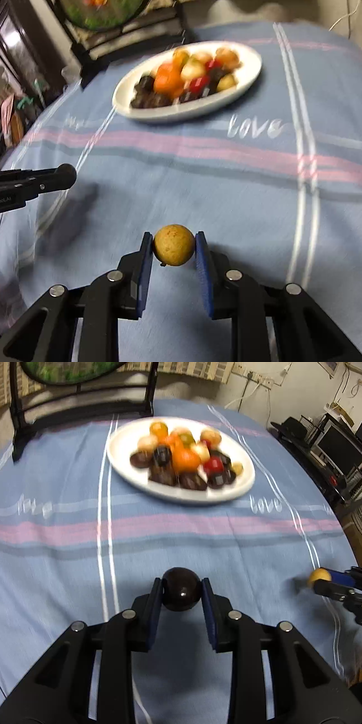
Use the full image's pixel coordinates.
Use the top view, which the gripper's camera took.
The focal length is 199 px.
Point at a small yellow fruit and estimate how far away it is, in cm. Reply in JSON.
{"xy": [174, 245], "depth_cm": 11.0}
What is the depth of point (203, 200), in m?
0.19
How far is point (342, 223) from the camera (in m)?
0.12
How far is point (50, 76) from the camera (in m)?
1.19
